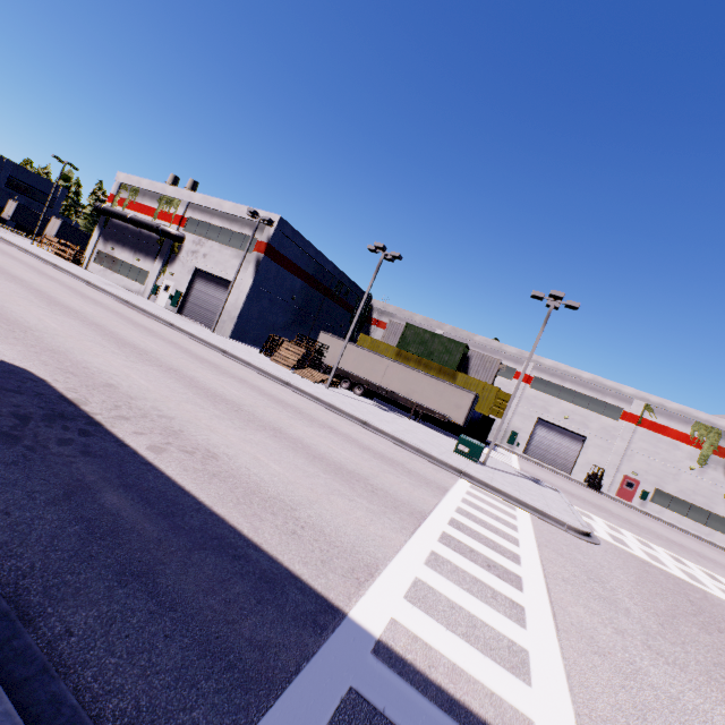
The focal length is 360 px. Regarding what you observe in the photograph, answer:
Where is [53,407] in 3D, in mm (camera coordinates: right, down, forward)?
(-5688, 825, 6680)

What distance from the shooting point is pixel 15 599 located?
122 inches

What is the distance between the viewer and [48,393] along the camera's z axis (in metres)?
7.12

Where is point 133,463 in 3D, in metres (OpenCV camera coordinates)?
(-3.75, 1.66, 5.93)

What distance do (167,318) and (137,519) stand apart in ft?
77.0

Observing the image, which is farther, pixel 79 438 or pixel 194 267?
pixel 194 267

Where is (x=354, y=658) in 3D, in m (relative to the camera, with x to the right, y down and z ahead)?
(-0.09, 3.24, 3.97)

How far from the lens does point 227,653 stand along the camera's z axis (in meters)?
3.42

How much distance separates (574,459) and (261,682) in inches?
1709

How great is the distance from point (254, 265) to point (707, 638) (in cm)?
3116

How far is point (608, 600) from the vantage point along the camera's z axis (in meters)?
8.77

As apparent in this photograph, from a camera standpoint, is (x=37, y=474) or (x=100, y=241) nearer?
(x=37, y=474)

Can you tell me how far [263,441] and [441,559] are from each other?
5177mm

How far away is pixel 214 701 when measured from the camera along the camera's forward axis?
2969mm

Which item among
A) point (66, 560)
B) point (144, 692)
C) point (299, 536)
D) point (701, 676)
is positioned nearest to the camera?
point (144, 692)

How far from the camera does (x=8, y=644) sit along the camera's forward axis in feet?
8.86

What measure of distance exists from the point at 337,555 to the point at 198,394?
24.8 feet

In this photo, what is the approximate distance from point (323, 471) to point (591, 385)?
1548 inches

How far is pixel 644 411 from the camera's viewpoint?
3694 cm

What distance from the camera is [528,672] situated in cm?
496

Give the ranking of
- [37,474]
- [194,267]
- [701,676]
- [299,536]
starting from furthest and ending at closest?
[194,267], [701,676], [299,536], [37,474]

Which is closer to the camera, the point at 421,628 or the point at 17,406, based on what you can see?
the point at 421,628

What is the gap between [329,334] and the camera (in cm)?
3422
